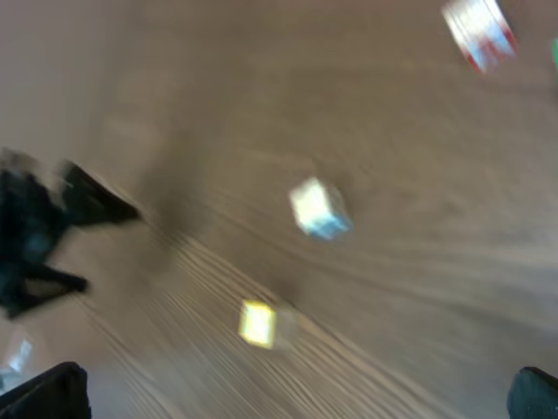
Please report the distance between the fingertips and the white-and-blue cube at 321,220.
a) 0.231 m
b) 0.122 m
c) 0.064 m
a

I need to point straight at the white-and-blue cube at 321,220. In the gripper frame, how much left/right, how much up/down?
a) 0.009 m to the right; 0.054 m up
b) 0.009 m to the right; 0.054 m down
b

